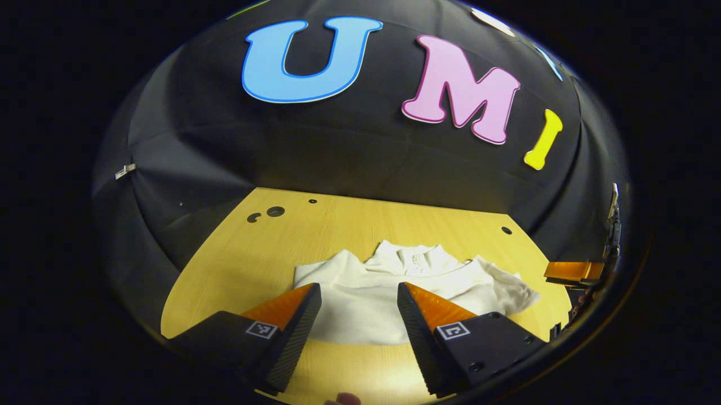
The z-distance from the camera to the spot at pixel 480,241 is 0.487 metres.
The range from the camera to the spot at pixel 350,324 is 0.235 metres.
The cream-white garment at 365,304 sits 0.274 metres from the camera.
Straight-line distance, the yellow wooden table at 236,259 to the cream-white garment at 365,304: 0.300 metres.
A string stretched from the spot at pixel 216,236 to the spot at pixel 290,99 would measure 0.421 metres.
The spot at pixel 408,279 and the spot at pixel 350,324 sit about 0.162 metres from each other.
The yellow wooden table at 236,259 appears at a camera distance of 0.322 metres.
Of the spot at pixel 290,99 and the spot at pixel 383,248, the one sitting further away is the spot at pixel 383,248.
